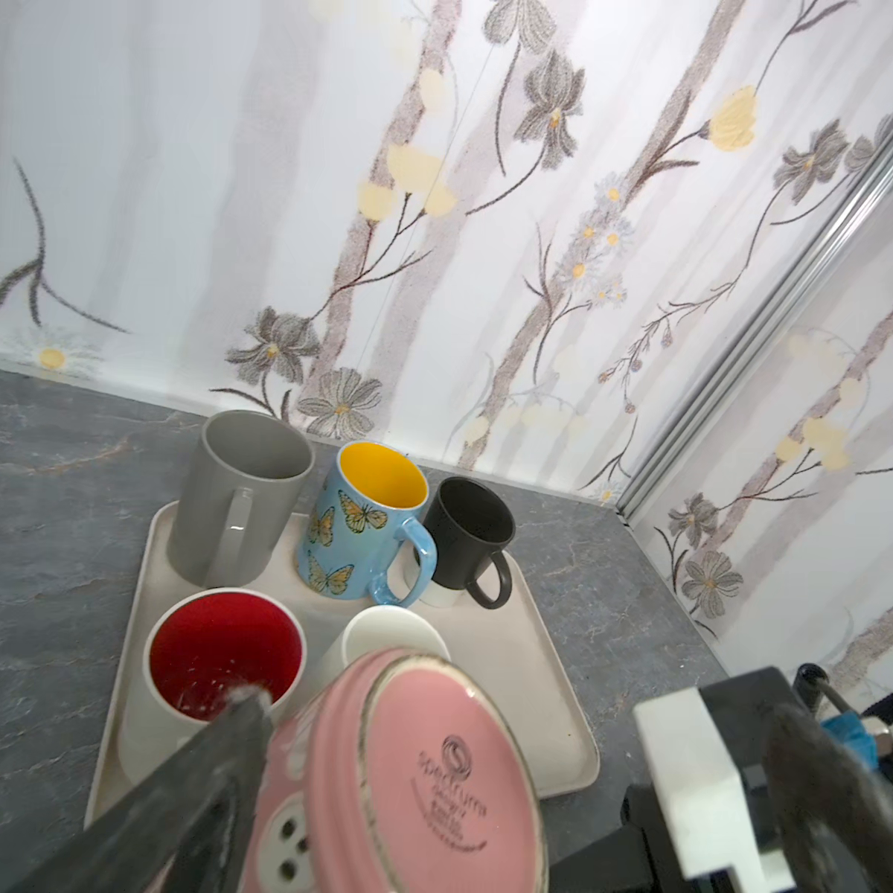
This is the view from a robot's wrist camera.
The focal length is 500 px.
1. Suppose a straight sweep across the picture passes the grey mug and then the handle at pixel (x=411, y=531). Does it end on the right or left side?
Right.
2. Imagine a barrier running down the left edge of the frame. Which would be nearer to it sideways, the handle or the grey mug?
The grey mug.
